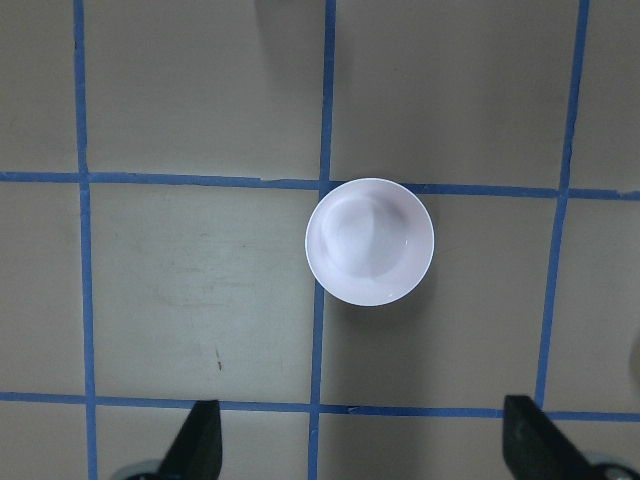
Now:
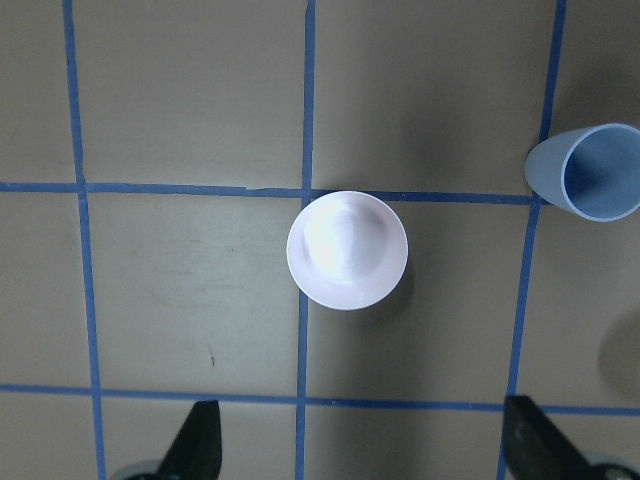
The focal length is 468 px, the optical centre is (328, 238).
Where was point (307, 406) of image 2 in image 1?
[321, 414]
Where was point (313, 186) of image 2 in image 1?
[331, 177]
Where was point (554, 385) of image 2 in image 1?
[583, 390]
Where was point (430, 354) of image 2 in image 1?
[453, 357]
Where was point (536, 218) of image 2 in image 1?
[563, 212]
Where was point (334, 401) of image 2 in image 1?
[351, 408]
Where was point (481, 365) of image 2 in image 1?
[506, 369]
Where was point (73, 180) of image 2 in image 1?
[75, 169]
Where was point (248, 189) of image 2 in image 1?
[262, 180]
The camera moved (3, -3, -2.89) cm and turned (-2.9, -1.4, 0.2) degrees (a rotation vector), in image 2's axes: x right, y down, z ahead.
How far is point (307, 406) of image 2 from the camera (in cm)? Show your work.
In image 1: (321, 414)
Lens distortion: small
With the camera's turn undone = (321, 414) rotated by (2.9, 1.4, -0.2) degrees = (333, 387)
Parallax in x = 333 - 307 = 26 px
Pixels from centre = 333 - 328 = 5 px
Depth = (focal length * move right - pixels from centre * move ahead) / parallax = (468 * 3 - 5 * (-2.89)) / 26 = (1404 - (-14.45)) / 26 = 1418.45 / 26 = 54.6 cm
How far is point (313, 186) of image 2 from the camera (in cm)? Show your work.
In image 1: (331, 177)
Lens distortion: small
With the camera's turn undone = (331, 177) rotated by (2.9, 1.4, -0.2) degrees = (342, 153)
Parallax in y = 153 - 186 = -33 px
Pixels from centre = 153 - 238 = -85 px
Depth = (focal length * move down - pixels from centre * move ahead) / parallax = (468 * (-3) - (-85) * (-2.89)) / (-33) = (-1404 - 245.65) / (-33) = -1649.65 / (-33) = 50.0 cm
